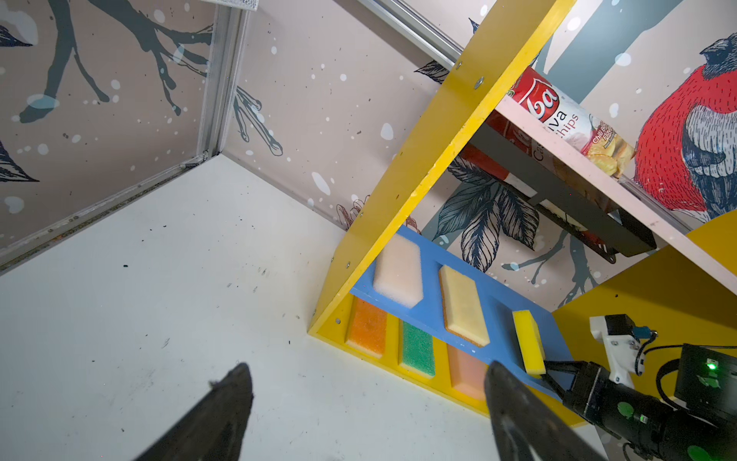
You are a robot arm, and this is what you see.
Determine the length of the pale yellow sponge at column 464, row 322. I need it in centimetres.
11.8 centimeters

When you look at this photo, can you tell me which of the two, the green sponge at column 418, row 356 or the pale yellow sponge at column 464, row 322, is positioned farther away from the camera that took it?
the green sponge

